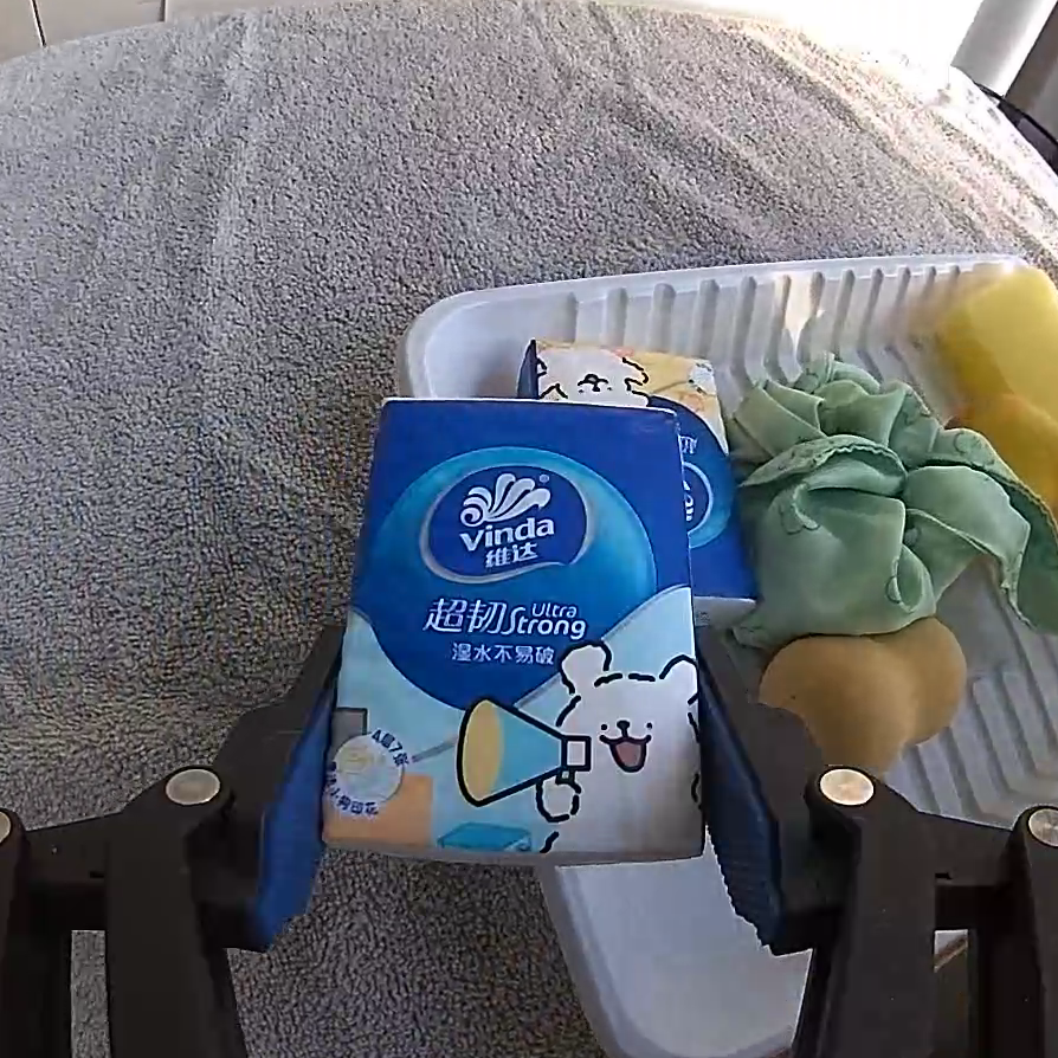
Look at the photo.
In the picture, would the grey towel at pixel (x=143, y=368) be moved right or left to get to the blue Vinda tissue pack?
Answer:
Right.
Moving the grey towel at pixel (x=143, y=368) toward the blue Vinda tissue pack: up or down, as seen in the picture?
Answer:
Down.
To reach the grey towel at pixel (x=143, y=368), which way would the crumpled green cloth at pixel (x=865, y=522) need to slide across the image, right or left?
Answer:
Left.
